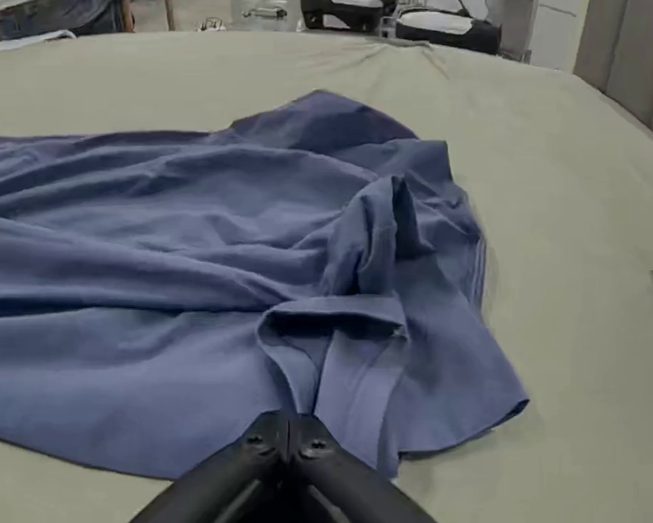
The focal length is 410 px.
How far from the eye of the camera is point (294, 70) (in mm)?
551

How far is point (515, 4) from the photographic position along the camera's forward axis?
2.51 m

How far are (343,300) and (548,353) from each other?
0.407ft

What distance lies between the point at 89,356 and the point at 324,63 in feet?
1.86

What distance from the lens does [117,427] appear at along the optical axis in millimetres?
149

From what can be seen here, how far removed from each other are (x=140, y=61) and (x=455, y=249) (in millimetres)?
609

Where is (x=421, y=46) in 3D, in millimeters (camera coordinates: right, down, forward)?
(208, -450, 767)

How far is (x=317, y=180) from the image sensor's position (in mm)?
282

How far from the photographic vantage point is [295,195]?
0.27 meters

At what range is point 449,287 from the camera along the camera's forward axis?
8.57 inches

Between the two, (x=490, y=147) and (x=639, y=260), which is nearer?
(x=639, y=260)

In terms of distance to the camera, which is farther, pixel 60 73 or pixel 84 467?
pixel 60 73

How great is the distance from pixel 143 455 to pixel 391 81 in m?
0.55

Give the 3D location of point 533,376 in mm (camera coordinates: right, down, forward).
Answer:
(111, 62, 195)

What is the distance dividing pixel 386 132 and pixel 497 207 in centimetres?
11.5

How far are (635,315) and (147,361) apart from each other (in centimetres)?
30.5

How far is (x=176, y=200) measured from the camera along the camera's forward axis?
0.886 ft

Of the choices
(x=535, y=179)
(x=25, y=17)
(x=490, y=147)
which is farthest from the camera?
(x=25, y=17)

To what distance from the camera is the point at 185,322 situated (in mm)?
191

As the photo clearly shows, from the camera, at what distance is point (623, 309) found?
23.5 centimetres

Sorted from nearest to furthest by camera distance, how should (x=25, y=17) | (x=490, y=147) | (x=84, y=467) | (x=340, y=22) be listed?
(x=84, y=467)
(x=490, y=147)
(x=25, y=17)
(x=340, y=22)

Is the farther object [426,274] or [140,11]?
[140,11]

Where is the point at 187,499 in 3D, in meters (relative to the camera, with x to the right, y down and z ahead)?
(-0.026, 0.047, 0.068)
